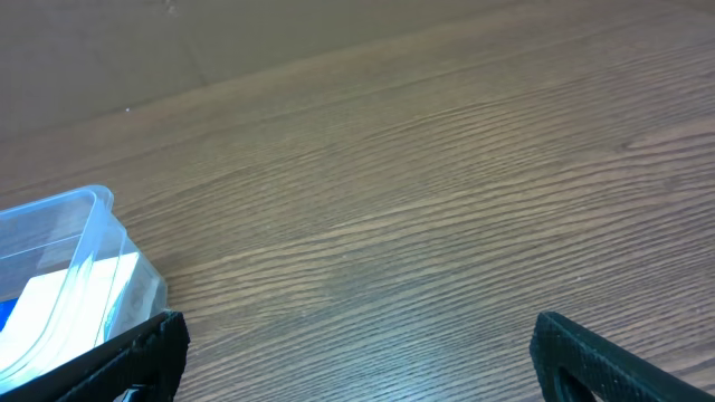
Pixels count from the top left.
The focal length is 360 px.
Along the approach vector, what's the offset from the TCP to the container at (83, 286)? -> 10.7 centimetres
Must the end effector translate rightward to align with the container? -> Nope
